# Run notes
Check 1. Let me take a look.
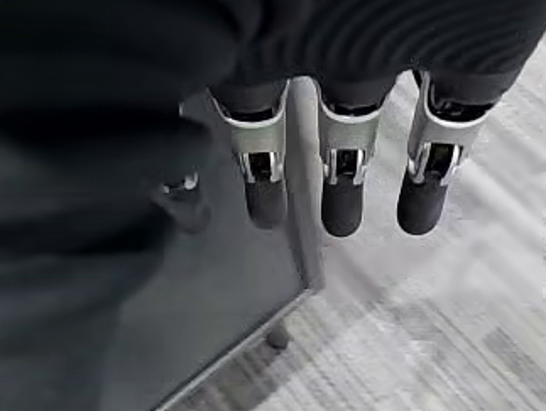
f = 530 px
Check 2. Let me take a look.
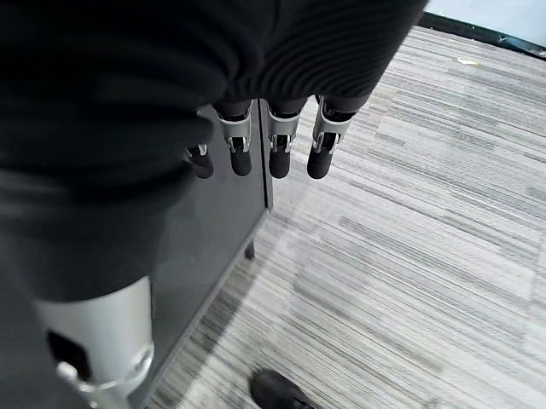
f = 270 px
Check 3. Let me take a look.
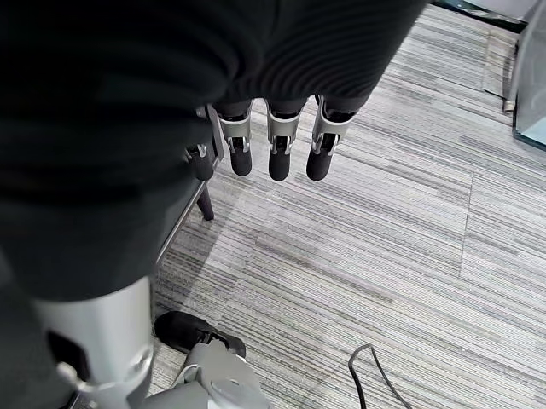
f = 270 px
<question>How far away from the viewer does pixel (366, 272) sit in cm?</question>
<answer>59.9 centimeters</answer>
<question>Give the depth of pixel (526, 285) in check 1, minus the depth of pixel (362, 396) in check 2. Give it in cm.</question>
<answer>10.0 centimeters</answer>
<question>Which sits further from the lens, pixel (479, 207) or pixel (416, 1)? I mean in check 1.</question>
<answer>pixel (479, 207)</answer>
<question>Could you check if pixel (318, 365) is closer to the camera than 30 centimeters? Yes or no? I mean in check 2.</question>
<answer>no</answer>
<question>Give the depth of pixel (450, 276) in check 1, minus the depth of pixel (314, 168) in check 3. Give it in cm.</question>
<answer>44.7 centimeters</answer>
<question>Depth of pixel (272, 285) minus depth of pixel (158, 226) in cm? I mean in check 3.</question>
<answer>51.9 centimeters</answer>
